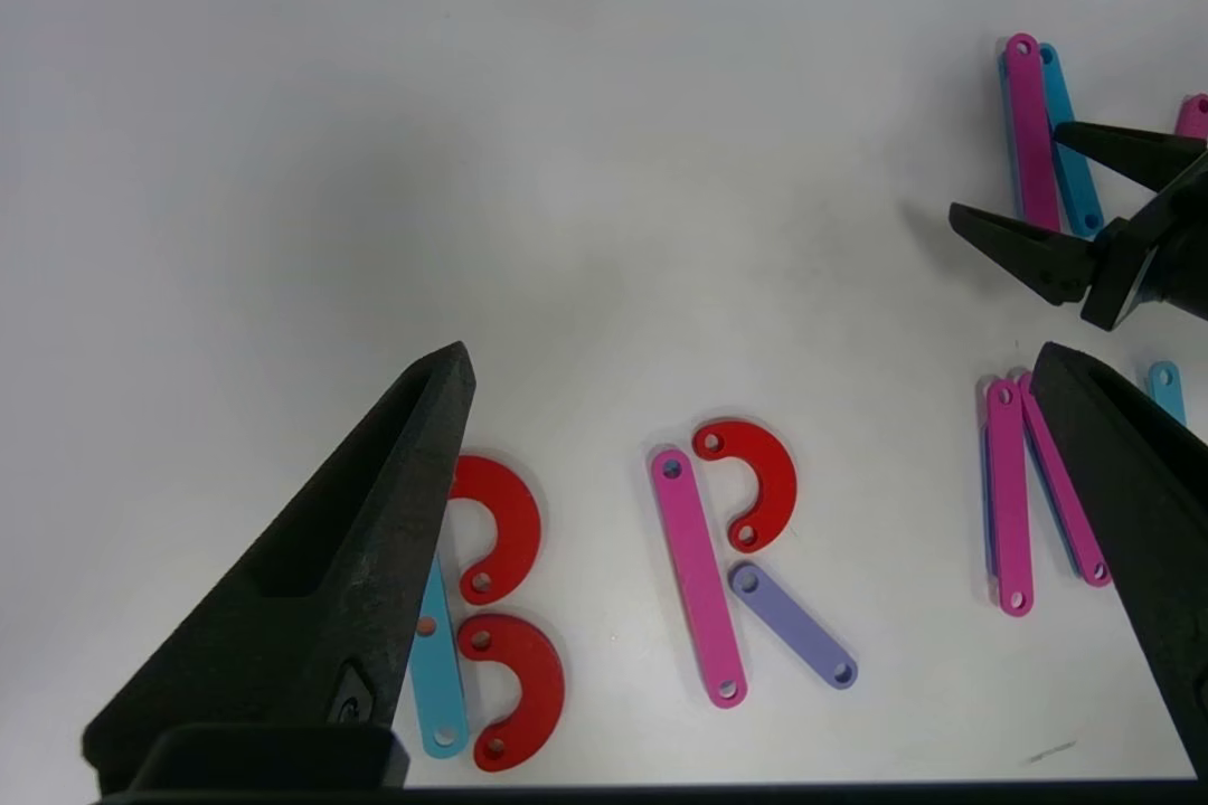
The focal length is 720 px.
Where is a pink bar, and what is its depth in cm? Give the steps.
Position in the image: (671, 471)
Opposite edges: (666, 448), (731, 706)
Apparent size = sqrt((731 - 666)^2 + (706 - 448)^2) = 266 px
Real size ≈ 13.3 cm
Distance from the camera = focal length * real size / apparent size = 720 * 13.3 / 266 = 36.0 cm
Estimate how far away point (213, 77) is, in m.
0.34
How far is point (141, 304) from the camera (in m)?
0.32
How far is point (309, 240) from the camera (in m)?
0.34
